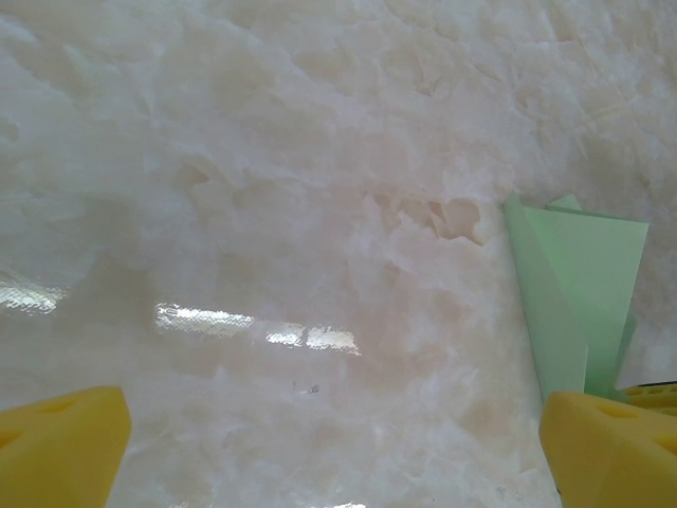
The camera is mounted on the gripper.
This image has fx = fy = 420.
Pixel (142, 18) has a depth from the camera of 0.173 m.
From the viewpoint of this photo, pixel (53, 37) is 0.158 m away.
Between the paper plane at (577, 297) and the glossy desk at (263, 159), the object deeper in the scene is the paper plane.
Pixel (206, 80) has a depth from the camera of 0.183 m.
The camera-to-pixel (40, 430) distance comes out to 0.070 m.
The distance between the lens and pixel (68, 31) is 0.160 m.
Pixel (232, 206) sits 0.183 m from the camera.
